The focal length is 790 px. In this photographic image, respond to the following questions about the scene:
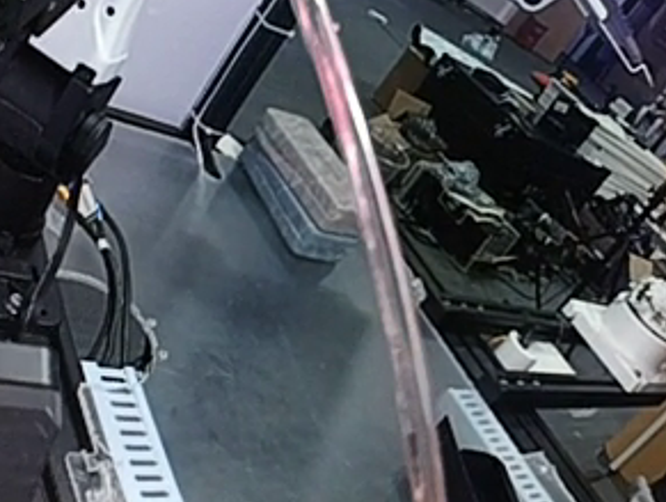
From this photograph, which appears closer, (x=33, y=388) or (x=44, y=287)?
(x=33, y=388)

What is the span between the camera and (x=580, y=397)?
0.848m

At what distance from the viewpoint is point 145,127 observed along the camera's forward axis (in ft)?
2.527

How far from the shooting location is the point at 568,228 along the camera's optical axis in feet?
11.243

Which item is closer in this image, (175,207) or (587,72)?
(175,207)

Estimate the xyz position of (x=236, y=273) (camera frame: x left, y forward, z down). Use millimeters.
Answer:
(82, 670, 20)

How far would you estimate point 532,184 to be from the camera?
343.4 cm

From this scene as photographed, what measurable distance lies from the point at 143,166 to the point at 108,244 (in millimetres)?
145

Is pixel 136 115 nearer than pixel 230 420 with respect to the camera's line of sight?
No

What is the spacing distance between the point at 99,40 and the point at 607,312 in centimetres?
75.8

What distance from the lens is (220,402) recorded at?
53.3 centimetres

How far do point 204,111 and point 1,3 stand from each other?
1.929ft

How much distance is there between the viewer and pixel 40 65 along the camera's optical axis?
0.441 metres

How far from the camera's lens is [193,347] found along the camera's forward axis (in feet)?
1.848

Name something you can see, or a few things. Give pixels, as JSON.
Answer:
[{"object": "thin red-pink strip", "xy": [387, 292]}]

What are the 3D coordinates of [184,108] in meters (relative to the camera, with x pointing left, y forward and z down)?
(0.155, 0.795, -0.144)

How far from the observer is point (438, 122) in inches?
141.64

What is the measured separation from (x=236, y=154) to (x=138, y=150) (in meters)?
0.151
